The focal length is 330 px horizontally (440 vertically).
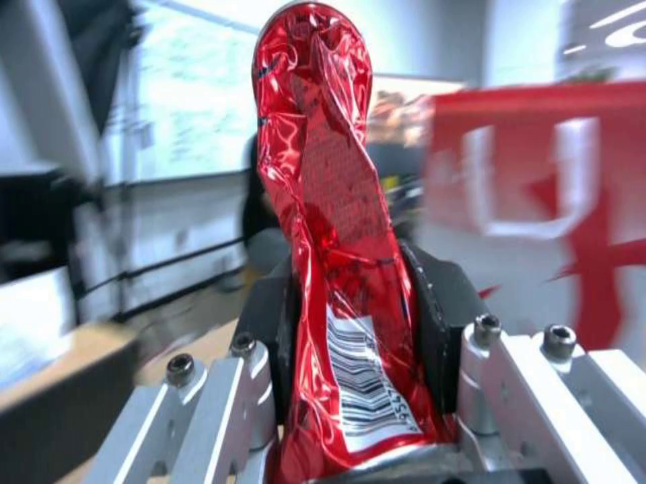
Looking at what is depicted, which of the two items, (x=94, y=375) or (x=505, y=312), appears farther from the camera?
(x=505, y=312)

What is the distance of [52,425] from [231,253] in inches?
111.87

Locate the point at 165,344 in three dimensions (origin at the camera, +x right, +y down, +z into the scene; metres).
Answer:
(-0.990, 0.483, 2.060)

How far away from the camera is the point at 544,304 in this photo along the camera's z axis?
0.445 m

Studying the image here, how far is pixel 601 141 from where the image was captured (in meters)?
0.382

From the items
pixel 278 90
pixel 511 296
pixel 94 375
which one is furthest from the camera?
pixel 511 296

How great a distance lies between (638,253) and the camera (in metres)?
0.383

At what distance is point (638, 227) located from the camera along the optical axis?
14.95 inches

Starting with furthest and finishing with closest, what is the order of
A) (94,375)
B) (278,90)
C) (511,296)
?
(511,296) > (94,375) > (278,90)

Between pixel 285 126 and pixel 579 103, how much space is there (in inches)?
17.01

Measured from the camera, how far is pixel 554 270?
0.431 metres

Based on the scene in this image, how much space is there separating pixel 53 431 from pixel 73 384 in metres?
0.035

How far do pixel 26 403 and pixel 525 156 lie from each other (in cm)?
58.9

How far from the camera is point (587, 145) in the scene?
1.274 ft

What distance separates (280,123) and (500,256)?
1.460 ft

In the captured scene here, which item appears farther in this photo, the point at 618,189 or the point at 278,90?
the point at 618,189

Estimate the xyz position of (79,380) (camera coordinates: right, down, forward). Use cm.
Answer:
(-25.2, 10.7, 33.7)

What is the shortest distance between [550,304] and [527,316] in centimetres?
3.1

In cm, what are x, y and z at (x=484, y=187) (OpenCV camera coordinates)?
(23.0, -5.9, 46.3)

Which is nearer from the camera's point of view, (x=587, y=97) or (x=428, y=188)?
(x=587, y=97)

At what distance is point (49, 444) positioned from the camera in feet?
1.038

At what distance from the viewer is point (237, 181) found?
3.023 metres

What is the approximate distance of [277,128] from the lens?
114 millimetres
